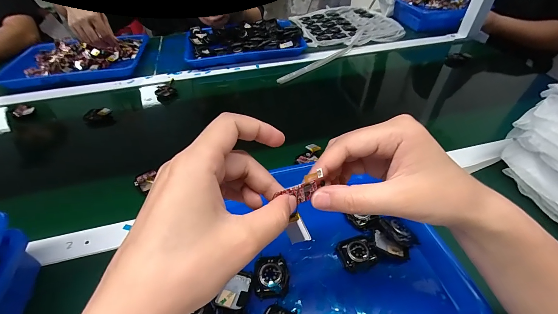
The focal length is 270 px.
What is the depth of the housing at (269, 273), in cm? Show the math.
Edges: (271, 256), (271, 297)
Real span ~ 4.7 cm
Apparent span = 297 - 256 = 41 px
Distance from the camera = focal length * real span / apparent span = 270 * 4.7 / 41 = 31.0 cm
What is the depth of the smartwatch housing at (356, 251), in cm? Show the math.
Edges: (338, 257), (373, 244)
Real span ~ 4.5 cm
Apparent span = sqrt((373 - 338)**2 + (257 - 244)**2) = 37 px
Distance from the camera = focal length * real span / apparent span = 270 * 4.5 / 37 = 32.8 cm
